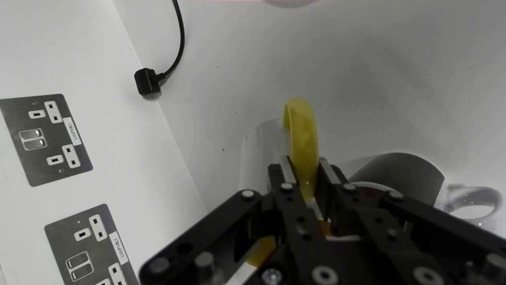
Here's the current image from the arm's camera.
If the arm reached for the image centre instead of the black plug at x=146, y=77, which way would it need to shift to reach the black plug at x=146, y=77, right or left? left
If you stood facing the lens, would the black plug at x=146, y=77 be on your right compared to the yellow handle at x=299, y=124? yes
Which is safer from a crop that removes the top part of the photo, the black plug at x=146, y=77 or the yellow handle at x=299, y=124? the yellow handle
